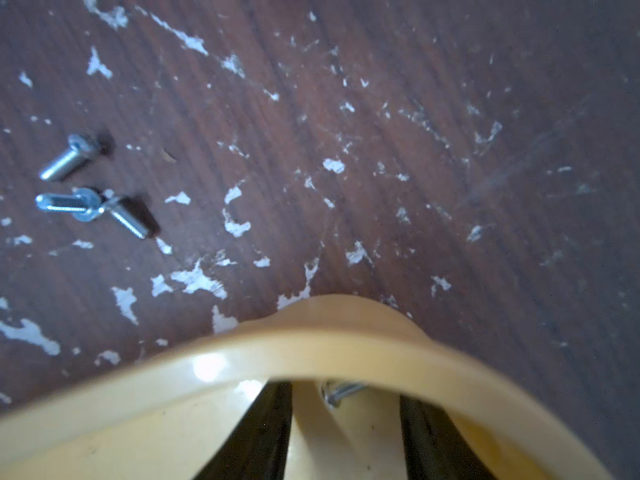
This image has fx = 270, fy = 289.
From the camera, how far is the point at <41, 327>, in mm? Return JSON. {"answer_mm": 115}
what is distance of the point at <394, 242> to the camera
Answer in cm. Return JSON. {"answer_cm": 9.7}
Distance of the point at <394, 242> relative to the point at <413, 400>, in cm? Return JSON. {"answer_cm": 4.8}
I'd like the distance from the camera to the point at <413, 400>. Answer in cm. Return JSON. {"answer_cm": 8.2}
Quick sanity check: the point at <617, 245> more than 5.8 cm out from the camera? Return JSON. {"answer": true}
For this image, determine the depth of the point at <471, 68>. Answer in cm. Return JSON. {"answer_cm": 9.0}
